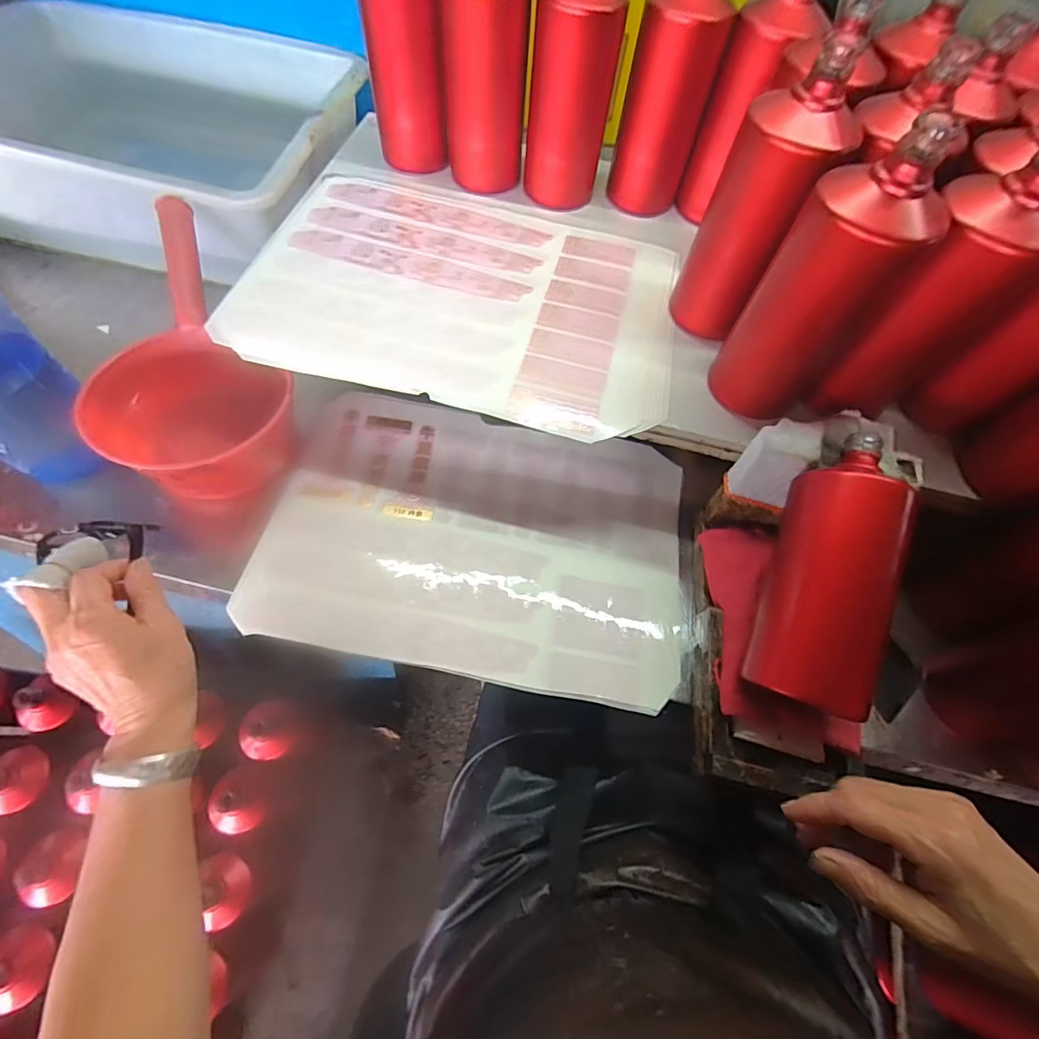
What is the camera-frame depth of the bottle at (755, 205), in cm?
38.3
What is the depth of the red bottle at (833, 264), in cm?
34.3
